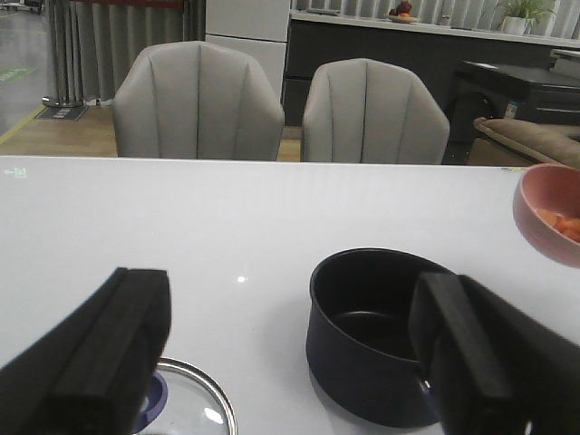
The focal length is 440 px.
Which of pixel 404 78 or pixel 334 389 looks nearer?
pixel 334 389

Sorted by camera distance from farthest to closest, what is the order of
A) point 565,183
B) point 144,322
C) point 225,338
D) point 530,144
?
point 530,144, point 565,183, point 225,338, point 144,322

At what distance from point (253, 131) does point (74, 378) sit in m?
1.215

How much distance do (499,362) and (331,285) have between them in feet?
1.309

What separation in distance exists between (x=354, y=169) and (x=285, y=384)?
23.74 inches

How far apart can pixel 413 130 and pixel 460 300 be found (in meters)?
1.323

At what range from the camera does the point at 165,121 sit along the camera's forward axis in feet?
4.034

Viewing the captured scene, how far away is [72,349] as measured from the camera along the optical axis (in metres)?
0.072

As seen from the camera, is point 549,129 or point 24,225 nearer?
point 24,225

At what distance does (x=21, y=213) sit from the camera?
0.645m

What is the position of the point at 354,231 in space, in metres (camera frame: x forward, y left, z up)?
(0.701, -0.101, -0.054)

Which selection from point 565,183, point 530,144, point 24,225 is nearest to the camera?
point 565,183

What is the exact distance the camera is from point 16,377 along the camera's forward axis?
6.7cm

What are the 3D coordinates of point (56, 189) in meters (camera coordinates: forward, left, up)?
(0.722, 0.377, 0.012)

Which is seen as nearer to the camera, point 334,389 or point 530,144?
point 334,389

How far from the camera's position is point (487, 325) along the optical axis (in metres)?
0.086

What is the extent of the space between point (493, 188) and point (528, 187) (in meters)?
0.477

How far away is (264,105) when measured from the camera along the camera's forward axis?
1.236 metres

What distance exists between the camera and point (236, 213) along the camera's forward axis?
28.13 inches

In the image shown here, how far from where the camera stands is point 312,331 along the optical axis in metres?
0.422

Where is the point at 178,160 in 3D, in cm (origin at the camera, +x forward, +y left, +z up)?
(89.0, 22.5, 7.3)

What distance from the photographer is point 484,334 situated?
8.5 cm

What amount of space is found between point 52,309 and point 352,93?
106.3 centimetres
